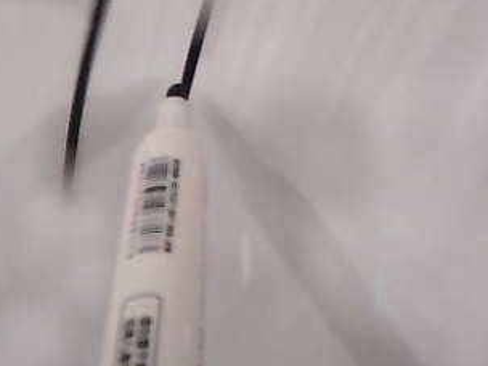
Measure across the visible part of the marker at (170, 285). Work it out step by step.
Physical size ≈ 1.5 cm
Edges: (113, 284), (205, 287)
Size in the image = sqrt((205 - 113)^2 + (287 - 284)^2) = 92 px
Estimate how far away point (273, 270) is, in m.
0.192
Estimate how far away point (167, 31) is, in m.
0.169
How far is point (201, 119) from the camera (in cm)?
17.8
